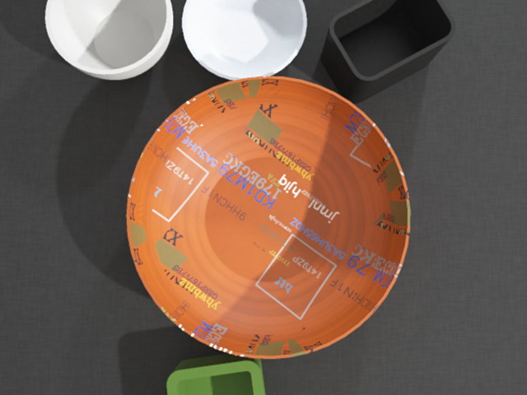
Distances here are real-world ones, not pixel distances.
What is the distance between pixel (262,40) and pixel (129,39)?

About 12.1 cm

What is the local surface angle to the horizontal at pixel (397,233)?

About 76 deg

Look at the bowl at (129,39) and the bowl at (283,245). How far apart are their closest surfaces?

About 5.1 cm

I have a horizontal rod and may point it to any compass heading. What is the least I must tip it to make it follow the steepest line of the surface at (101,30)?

About 1 deg

